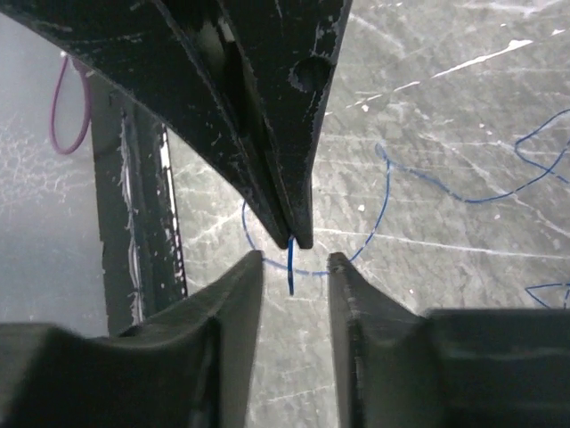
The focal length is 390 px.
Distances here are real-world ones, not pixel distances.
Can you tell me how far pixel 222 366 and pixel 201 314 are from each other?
1.2 cm

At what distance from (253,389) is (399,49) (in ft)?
1.321

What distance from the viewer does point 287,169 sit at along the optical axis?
0.101 metres

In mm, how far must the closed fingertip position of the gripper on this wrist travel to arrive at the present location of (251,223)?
303

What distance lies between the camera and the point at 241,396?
0.108m

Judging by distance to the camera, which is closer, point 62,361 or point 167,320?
point 62,361

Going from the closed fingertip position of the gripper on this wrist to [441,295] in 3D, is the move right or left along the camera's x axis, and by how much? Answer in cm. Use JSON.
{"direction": "right", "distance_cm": 14.6}

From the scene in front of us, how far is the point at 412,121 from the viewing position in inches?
15.77

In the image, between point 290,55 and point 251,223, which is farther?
point 251,223

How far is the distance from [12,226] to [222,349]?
0.642 meters

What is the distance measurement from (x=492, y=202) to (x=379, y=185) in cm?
11.0

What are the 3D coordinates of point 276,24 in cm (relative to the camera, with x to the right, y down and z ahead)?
(-0.1, -3.3, 6.6)

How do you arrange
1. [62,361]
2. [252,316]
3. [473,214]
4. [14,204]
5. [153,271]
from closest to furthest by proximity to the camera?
[62,361] → [252,316] → [473,214] → [153,271] → [14,204]

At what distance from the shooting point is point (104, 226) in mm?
525

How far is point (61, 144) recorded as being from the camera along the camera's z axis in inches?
23.04

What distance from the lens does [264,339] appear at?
420 mm

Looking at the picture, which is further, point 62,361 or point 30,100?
point 30,100

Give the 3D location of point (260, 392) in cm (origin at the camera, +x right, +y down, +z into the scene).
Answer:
(-2.5, 18.9, 41.1)

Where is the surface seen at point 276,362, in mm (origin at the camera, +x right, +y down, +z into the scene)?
(-8, 157, 410)

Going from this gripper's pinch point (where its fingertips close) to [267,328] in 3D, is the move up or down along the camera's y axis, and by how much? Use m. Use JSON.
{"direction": "down", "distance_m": 0.106}

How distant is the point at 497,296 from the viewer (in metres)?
0.343

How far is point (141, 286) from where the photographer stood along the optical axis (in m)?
0.487

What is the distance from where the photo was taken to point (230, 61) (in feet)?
0.278

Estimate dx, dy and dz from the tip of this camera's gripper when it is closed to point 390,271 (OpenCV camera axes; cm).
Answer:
(10.2, 4.0, 23.3)

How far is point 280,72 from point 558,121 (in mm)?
383

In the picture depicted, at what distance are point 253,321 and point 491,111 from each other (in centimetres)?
35.7

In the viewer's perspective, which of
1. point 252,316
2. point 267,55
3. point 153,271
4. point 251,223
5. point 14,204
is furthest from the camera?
point 14,204
